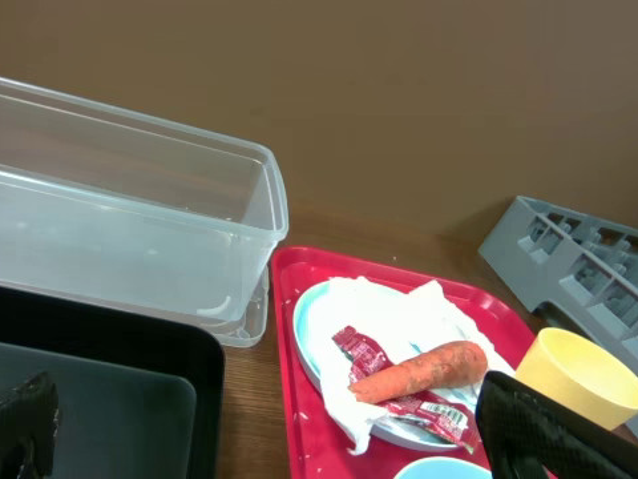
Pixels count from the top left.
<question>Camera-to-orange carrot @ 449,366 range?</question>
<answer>34.7 centimeters</answer>
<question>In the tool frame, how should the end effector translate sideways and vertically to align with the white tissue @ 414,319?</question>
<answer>right 13.7 centimeters, then down 17.8 centimeters</answer>
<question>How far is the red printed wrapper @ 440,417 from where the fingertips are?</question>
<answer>26.5 centimeters</answer>
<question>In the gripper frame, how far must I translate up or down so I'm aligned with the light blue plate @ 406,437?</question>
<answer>down 17.4 centimeters</answer>
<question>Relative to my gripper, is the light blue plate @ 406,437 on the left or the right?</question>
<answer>right</answer>
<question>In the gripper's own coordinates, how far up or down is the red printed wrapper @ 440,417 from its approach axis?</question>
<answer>down 17.9 centimeters</answer>
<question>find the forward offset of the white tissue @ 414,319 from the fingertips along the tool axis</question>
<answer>26.8 centimeters</answer>
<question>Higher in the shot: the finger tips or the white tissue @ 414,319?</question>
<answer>the white tissue @ 414,319</answer>
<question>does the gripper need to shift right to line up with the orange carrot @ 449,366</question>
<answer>yes</answer>
